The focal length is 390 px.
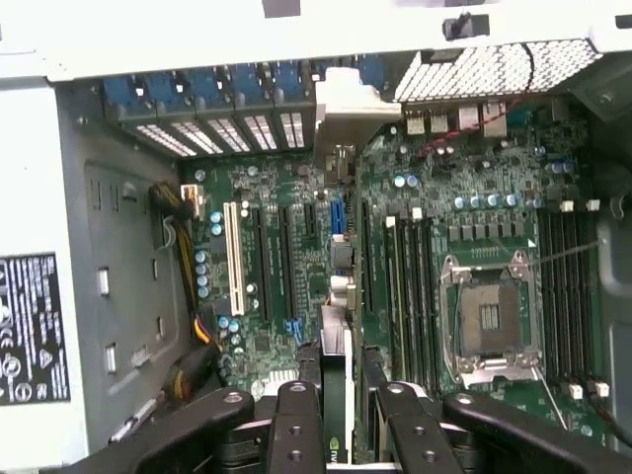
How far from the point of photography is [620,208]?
28.3 centimetres

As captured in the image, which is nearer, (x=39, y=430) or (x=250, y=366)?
(x=39, y=430)

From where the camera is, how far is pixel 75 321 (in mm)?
165

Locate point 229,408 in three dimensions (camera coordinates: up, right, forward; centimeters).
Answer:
(-4.1, -2.1, 9.5)

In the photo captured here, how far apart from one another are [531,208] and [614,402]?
16.5 centimetres

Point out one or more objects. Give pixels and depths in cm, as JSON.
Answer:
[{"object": "gpu", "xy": [336, 346], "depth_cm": 14.0}, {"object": "CPU socket", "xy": [494, 317], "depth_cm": 30.7}]

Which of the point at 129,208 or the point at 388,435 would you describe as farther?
the point at 129,208

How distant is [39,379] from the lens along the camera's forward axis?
16.5 centimetres

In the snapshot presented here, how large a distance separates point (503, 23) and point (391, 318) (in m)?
0.21

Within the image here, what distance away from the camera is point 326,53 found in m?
0.16

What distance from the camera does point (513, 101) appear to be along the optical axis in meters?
0.28

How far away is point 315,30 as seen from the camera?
6.16 inches

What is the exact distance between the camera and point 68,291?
165 millimetres

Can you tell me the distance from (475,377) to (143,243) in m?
0.26

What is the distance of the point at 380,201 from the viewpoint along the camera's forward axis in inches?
12.06

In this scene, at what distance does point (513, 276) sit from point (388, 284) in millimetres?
99

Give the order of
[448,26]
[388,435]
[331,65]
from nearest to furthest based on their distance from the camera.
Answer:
[388,435]
[448,26]
[331,65]

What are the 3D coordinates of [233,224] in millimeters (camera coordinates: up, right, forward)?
(13, -61, 294)
